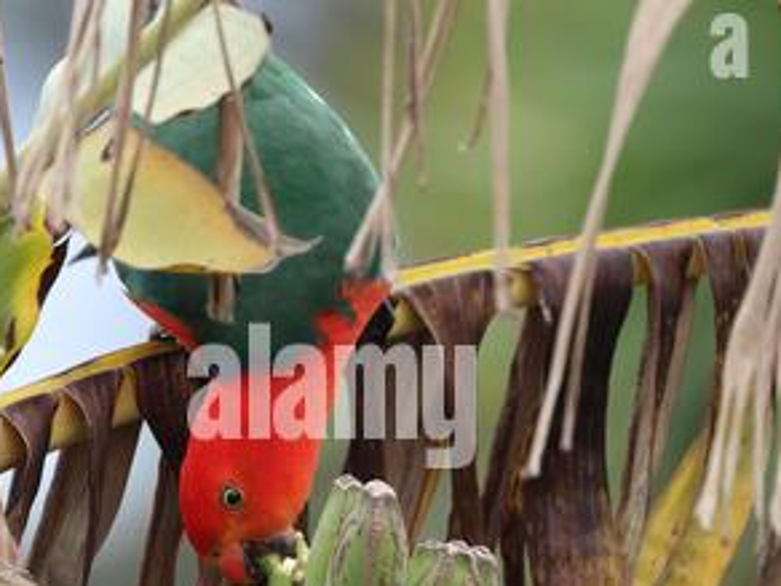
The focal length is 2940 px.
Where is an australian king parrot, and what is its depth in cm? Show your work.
Location: (274, 309)
Opposite edges: (236, 581), (300, 78)
Size in the image = sqrt((300 - 236)**2 + (581 - 78)**2) = 507 px
True size ~ 21.0 cm
Depth = focal length * true size / size in the image = 2940 * 21.0 / 507 = 121.8 cm
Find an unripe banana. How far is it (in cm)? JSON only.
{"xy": [367, 573], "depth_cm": 91.3}
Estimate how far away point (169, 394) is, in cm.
113.5
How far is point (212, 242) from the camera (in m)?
0.84
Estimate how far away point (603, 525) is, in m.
1.04
